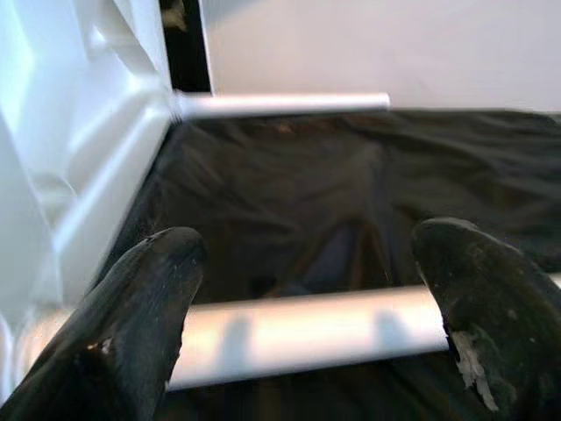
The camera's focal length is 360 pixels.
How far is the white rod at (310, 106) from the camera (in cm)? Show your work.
Physical size ≈ 34.4 cm
Opposite edges: (175, 105), (387, 107)
Size in the image = sqrt((387 - 175)^2 + (107 - 105)^2) = 212 px
Depth = focal length * physical size / size in the image = 360 * 34.4 / 212 = 58.4 cm
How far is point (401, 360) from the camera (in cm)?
19.4
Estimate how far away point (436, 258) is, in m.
0.088
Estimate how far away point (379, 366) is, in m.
0.191
